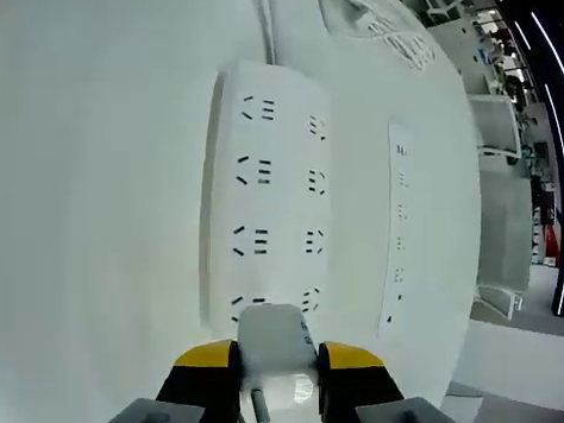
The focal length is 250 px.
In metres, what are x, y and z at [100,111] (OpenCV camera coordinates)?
(-0.121, -0.072, 0.128)

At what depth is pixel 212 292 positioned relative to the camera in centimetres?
16.3

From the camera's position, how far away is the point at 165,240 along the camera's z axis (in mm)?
155

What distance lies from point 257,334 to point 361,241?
0.19 metres

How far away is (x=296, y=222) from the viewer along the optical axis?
0.17 meters

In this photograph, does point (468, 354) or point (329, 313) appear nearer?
point (329, 313)

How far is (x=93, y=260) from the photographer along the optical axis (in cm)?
12.6

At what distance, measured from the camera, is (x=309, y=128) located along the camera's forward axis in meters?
0.18

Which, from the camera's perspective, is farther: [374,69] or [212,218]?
[374,69]

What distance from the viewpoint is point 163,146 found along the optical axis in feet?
0.51

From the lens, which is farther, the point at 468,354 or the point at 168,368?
the point at 468,354

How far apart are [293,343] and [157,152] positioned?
0.469 feet

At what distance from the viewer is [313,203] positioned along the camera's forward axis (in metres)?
0.18

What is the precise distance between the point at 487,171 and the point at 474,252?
408 millimetres

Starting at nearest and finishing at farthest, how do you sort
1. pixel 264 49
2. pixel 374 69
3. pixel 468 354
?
pixel 264 49 < pixel 374 69 < pixel 468 354

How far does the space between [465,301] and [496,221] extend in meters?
0.37

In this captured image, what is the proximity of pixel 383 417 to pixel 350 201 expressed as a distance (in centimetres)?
21.9

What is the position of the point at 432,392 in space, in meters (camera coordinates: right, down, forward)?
(0.458, 0.529, 0.502)

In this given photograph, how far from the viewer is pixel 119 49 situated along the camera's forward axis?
130 mm

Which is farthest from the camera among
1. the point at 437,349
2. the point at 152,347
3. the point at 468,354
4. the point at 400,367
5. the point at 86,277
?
the point at 468,354

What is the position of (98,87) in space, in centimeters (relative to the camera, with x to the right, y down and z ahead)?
(-12.7, -9.1, 12.4)

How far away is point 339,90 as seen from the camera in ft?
0.82

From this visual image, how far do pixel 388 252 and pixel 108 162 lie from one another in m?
0.31
